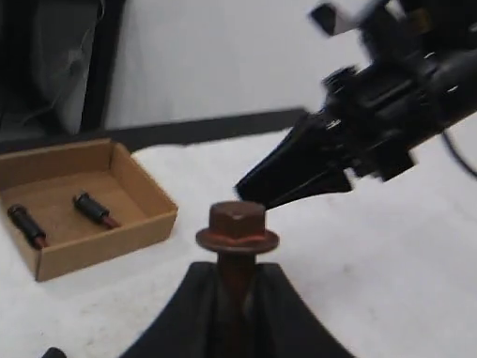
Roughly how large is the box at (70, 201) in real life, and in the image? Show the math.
True size ≈ 16.6 cm
Edges: (3, 224), (148, 175)
Apparent size = √((148 − 3)² + (224 − 175)²) = 153 px
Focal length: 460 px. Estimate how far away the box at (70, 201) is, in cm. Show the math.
Depth = focal length × true size ÷ apparent size = 460 × 16.6 ÷ 153 = 49.9 cm
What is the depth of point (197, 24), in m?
1.188
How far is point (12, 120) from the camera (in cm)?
192.6
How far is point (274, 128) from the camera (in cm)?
86.3
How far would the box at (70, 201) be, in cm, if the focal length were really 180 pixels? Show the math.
Depth = focal length × true size ÷ apparent size = 180 × 16.6 ÷ 153 = 19.5 cm
